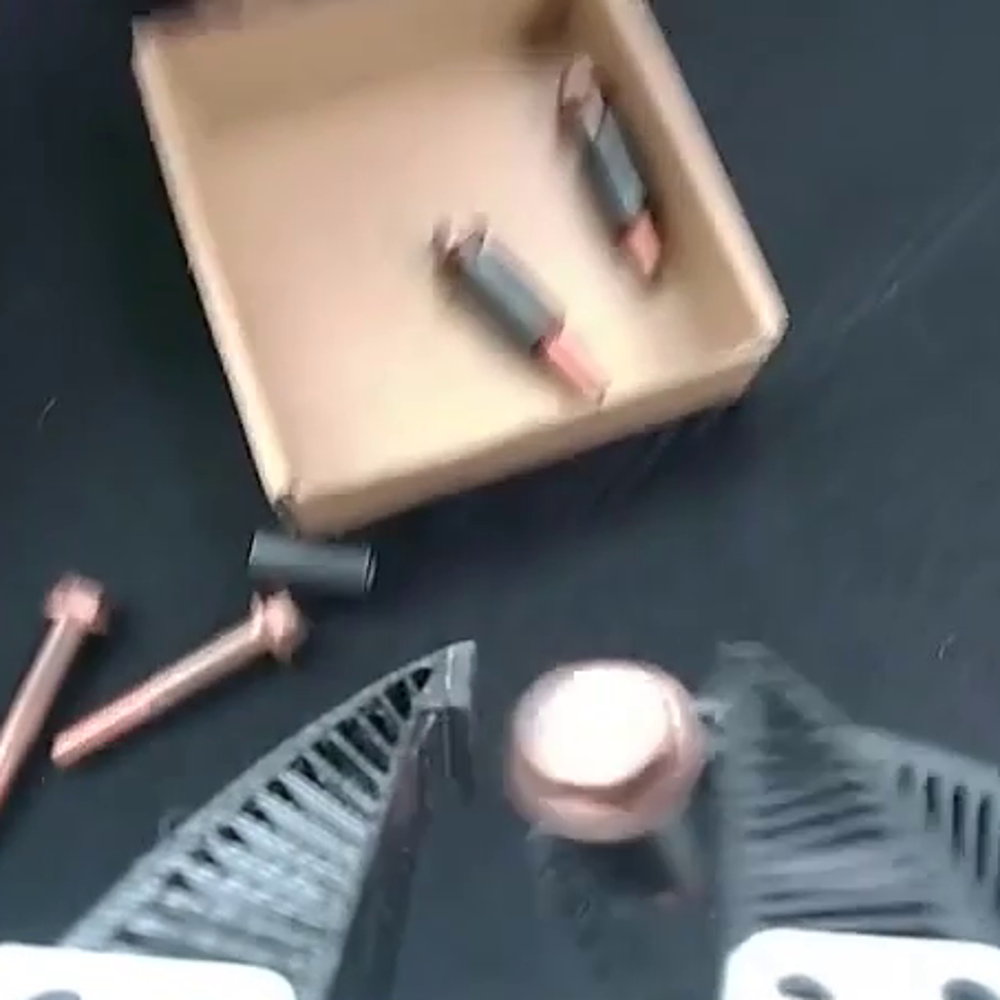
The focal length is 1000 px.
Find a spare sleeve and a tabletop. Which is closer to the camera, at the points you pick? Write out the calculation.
Spare sleeve: at (307, 566), depth ≈ 27.5 cm
Tabletop: at (974, 330), depth ≈ 32.5 cm
Comparison: 27.5 < 32.5
Closer to the camera: spare sleeve
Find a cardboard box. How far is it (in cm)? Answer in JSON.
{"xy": [307, 263], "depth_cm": 29.6}
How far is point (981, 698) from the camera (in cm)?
29.4
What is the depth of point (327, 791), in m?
0.100
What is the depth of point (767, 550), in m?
0.298
